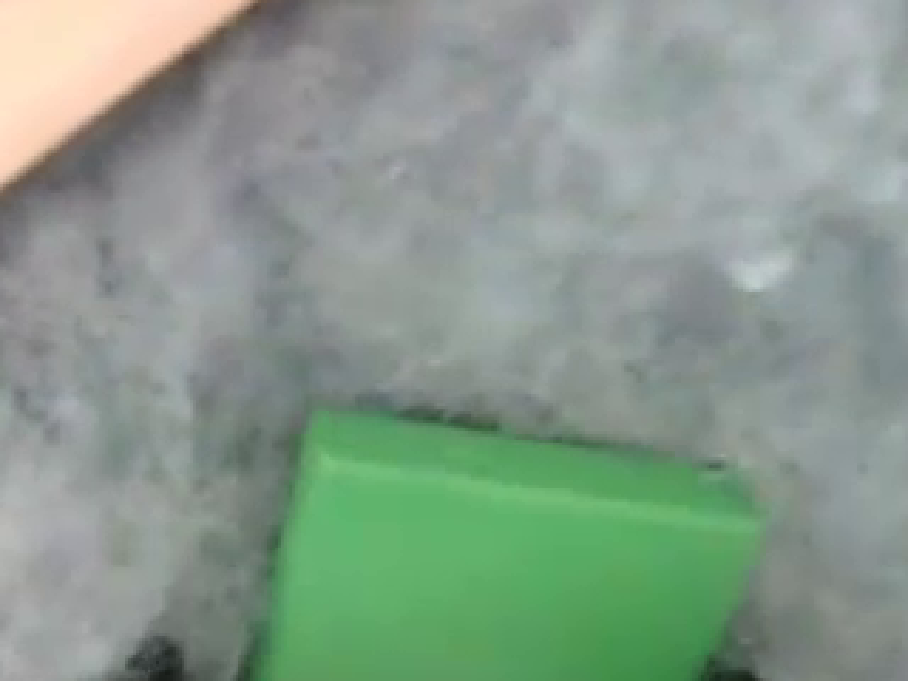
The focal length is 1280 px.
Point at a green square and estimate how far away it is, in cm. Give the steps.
Location: (500, 614)
Edges: (274, 598), (703, 666)
Size in pixels = √((703 − 274)² + (666 − 598)²) = 434 px
Real size ≈ 3.5 cm
Depth = focal length × real size ÷ size in pixels = 1280 × 3.5 ÷ 434 = 10.3 cm
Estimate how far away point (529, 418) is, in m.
0.102
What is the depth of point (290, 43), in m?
0.090
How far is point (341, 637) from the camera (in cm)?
10.2
